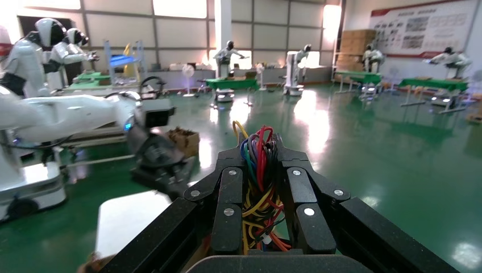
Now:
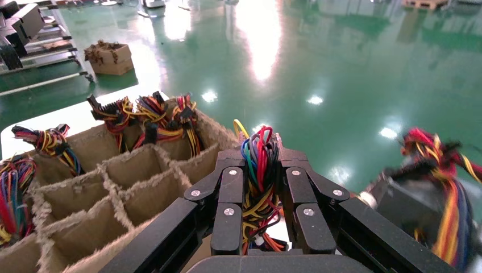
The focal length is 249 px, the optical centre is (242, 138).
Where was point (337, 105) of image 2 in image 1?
[397, 215]
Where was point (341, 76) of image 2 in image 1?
[401, 184]
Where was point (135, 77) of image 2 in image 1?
[198, 161]
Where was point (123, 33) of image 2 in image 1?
[195, 121]
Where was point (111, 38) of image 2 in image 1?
[185, 125]
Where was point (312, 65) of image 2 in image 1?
[368, 169]
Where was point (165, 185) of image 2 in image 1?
out of view
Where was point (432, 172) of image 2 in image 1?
out of view
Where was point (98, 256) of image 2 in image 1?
out of view
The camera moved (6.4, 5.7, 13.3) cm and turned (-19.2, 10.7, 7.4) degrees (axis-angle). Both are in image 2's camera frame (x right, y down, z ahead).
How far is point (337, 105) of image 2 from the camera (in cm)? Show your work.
In image 1: (397, 215)
Lens distortion: small
Without the rotation = (397, 215) rotated by (19.2, -10.7, -7.4) degrees = (337, 111)
Parallax in y = 111 - 105 = 6 px, too small to triangulate
Depth by eye ~ 241.0 cm
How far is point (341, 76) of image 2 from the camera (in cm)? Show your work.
In image 1: (401, 184)
Lens distortion: small
Without the rotation = (401, 184) rotated by (19.2, -10.7, -7.4) degrees = (342, 83)
Parallax in y = 83 - 76 = 7 px, too small to triangulate
Depth by eye ~ 286.2 cm
